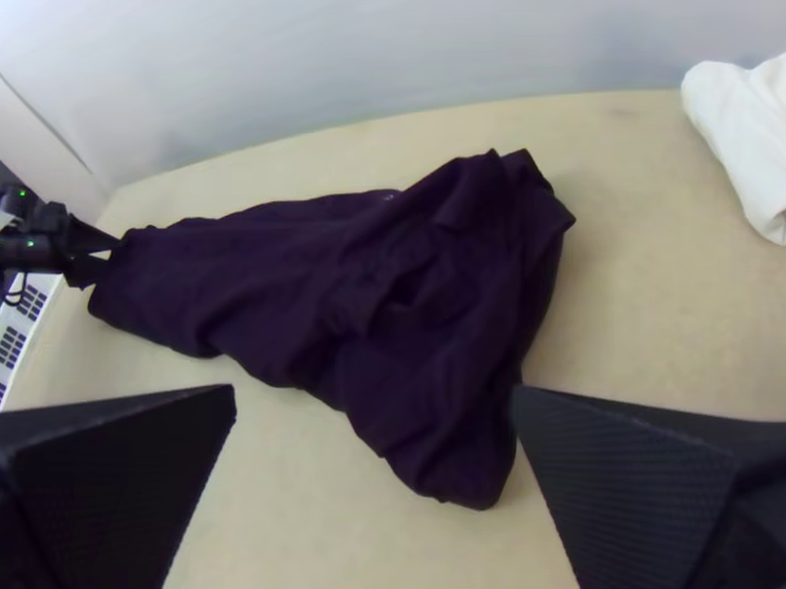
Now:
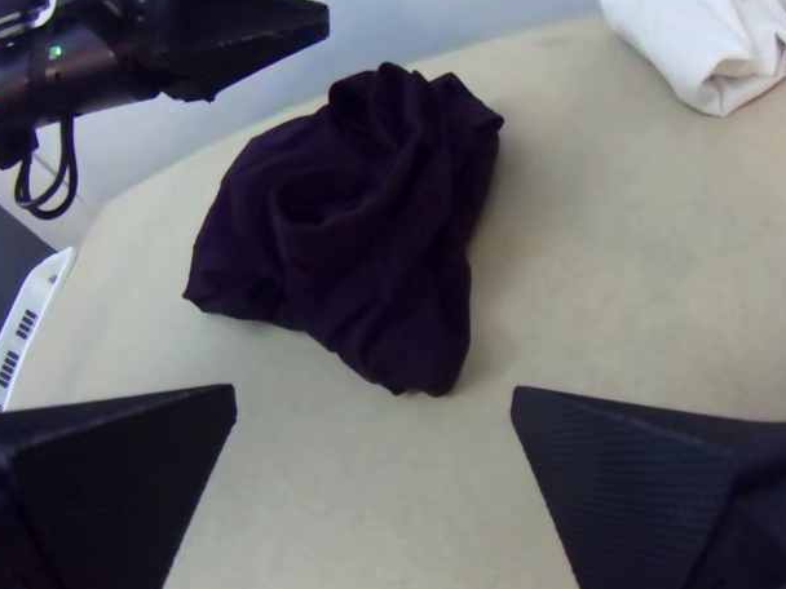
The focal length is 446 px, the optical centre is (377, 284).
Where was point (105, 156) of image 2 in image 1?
[123, 135]
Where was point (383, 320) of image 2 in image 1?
[441, 441]
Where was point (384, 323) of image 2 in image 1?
[442, 443]
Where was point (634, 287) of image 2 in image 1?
hidden
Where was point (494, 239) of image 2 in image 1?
[548, 348]
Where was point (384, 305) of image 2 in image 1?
[445, 427]
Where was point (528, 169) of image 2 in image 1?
[589, 273]
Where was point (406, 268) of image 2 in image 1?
[470, 391]
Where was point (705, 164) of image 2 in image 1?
[757, 300]
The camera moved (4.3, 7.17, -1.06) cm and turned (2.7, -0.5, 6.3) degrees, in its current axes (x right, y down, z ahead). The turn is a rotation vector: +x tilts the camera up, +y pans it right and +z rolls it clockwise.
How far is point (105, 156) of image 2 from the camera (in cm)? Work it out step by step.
Same point in image 1: (123, 135)
Lens distortion: too large to triangulate
Depth ≈ 90.6 cm
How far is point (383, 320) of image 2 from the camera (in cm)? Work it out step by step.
Same point in image 1: (441, 441)
Lens distortion: too large to triangulate
Depth ≈ 23.4 cm
